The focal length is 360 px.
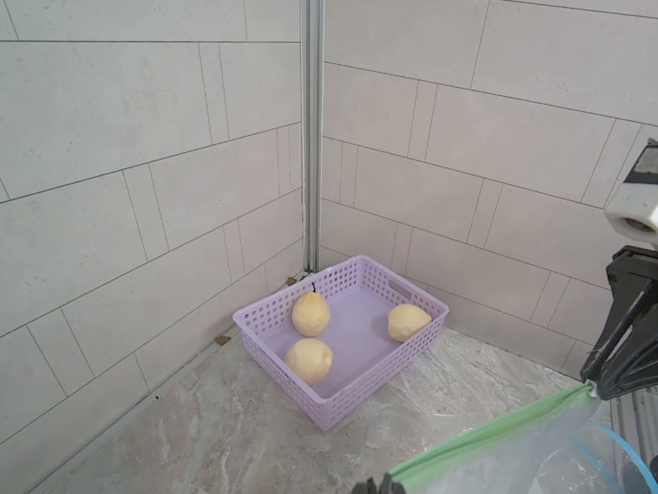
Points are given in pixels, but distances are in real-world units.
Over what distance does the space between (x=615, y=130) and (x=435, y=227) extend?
0.343m

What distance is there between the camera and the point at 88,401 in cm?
56.4

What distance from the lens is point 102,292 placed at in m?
0.545

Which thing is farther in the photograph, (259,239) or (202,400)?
(259,239)

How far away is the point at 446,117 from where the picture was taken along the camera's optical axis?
2.176 feet

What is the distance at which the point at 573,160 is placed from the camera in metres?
0.565

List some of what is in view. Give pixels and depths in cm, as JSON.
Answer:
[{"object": "desk", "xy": [214, 428], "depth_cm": 55.5}]

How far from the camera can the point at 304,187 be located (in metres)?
0.845

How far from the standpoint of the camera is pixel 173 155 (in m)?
0.578

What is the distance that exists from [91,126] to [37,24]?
94 millimetres

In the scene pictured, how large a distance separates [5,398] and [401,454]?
509 millimetres

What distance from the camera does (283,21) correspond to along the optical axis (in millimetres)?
679

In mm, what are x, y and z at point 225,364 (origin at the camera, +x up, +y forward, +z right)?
(-198, 662, -178)

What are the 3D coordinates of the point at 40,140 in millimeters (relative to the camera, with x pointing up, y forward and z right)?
(103, 453, -301)

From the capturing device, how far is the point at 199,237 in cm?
65.1

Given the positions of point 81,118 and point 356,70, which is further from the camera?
point 356,70

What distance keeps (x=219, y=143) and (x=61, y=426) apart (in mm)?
444

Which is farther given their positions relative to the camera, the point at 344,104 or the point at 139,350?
the point at 344,104
